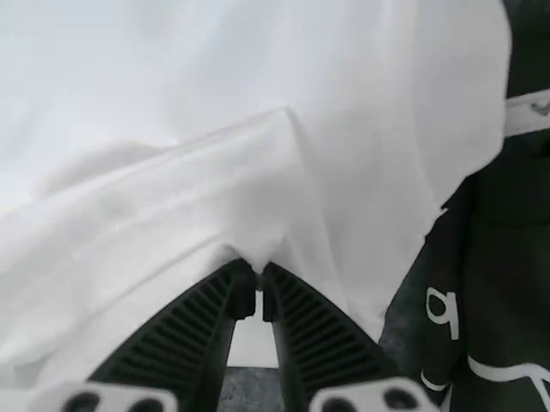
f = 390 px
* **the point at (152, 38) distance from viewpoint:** 11.2 centimetres.
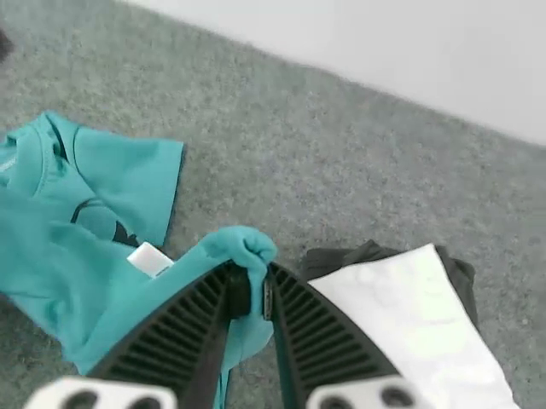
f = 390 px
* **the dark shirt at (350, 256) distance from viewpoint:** 34.5 centimetres.
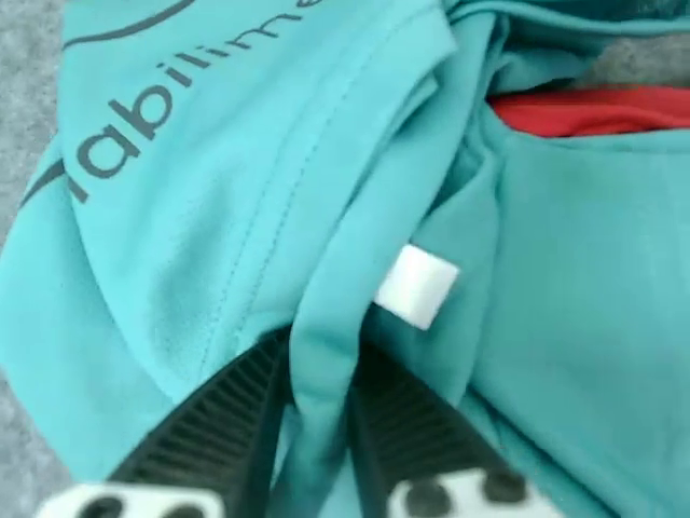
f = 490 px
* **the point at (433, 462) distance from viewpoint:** 8.5 centimetres.
